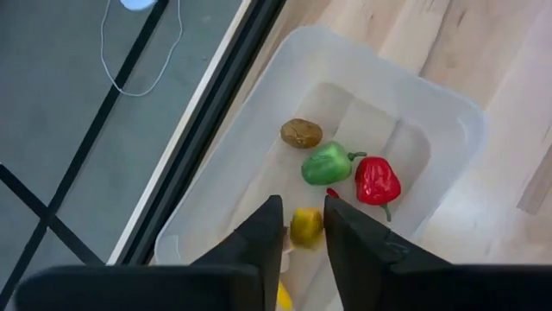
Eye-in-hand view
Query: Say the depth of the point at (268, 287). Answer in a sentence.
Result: Seen from the camera, the point at (268, 287) lies at a depth of 2.8 inches.
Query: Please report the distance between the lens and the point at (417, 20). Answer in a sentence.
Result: Looking through the camera, the point at (417, 20) is about 8.5 inches away.
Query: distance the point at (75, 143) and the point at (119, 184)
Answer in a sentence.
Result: A straight line from the point at (75, 143) to the point at (119, 184) would be 14.7 inches long.
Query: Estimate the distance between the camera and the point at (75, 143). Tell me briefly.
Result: The depth of the point at (75, 143) is 56.1 inches.
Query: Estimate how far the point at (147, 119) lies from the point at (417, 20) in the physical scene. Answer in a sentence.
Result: The Euclidean distance from the point at (417, 20) to the point at (147, 119) measures 51.4 inches.
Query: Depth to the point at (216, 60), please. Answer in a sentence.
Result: The z-distance from the camera to the point at (216, 60) is 9.9 inches.
